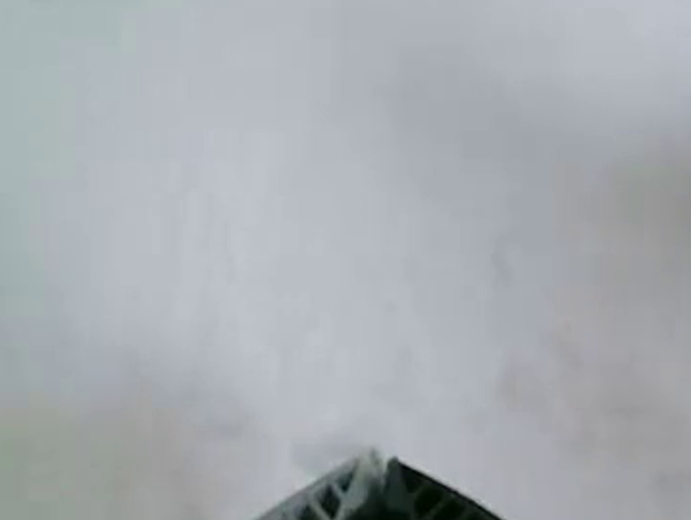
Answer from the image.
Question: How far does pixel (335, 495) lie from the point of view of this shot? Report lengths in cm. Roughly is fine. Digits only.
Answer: 12

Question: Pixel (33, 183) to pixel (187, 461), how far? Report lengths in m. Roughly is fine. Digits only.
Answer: 0.08

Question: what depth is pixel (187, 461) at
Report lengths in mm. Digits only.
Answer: 203

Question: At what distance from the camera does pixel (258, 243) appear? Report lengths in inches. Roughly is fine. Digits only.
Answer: 9

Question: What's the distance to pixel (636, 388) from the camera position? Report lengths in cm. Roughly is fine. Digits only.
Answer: 20

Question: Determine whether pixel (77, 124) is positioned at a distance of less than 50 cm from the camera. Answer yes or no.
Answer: Yes

